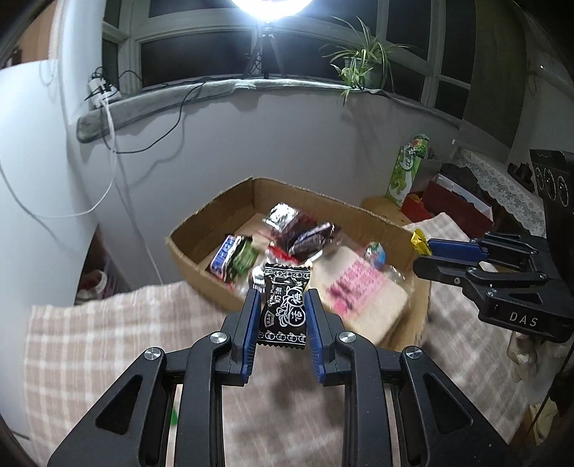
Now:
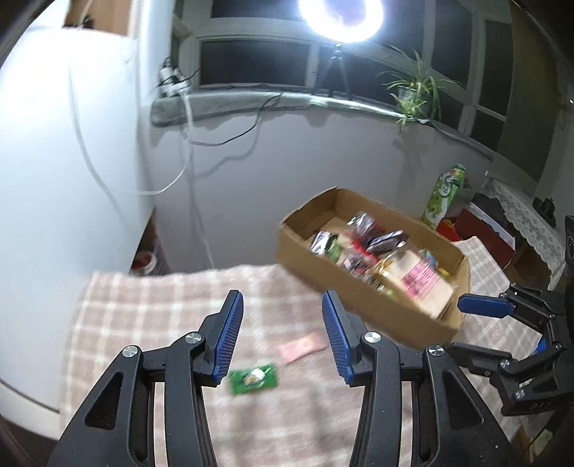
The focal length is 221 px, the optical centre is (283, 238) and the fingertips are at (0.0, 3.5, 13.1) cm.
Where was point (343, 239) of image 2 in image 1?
[260, 241]
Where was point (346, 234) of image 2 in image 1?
[261, 235]
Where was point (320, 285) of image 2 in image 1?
[222, 305]
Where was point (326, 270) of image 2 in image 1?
[217, 288]
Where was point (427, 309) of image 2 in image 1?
[368, 329]
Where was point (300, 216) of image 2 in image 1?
[201, 220]
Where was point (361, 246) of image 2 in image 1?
[280, 247]
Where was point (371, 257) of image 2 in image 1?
[292, 260]
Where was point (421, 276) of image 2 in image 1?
[357, 282]
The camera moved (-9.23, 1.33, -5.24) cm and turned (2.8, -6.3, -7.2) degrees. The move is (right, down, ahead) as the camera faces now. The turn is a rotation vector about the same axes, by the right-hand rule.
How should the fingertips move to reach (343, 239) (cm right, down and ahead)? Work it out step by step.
In image 1: (260, 241)
Lens distortion: small
Corrected for the turn = (260, 241) rotated by (-2.8, 6.3, 7.2) degrees = (283, 250)
Parallax in x = 283 − 343 = -60 px
Pixels from centre = 283 − 283 = 0 px
Depth = (focal length × move right − pixels from centre × move ahead) / parallax = (221 × (-9.23) − 0 × (-5.24)) / (-60) = (-2039.83 − 0) / (-60) = -2039.83 / (-60) = 34.0 cm
Right of the camera ≈ 9.6 cm
Down from the camera ≈ 0.1 cm
From the fingertips = (right, down, depth) − fingertips = (9.6, 0.1, 34.0) − (0.0, 3.5, 13.1) = (9.6, -3.4, 20.9) cm
Between the fingers? no
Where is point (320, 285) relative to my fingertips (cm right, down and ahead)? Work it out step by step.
In image 1: (222, 305)
Lens distortion: small
Corrected for the turn = (222, 305) rotated by (-2.8, 6.3, 7.2) degrees = (238, 308)
Parallax in x = 238 − 320 = -82 px
Pixels from centre = 238 − 283 = -45 px
Depth = (focal length × move right − pixels from centre × move ahead) / parallax = (221 × (-9.23) − (-45) × (-5.24)) / (-82) = (-2039.83 − 235.8) / (-82) = -2275.63 / (-82) = 27.8 cm
Right of the camera ≈ 4.8 cm
Down from the camera ≈ 6.1 cm
From the fingertips = (right, down, depth) − fingertips = (4.8, 6.1, 27.8) − (0.0, 3.5, 13.1) = (4.8, 2.6, 14.7) cm
Between the fingers? no
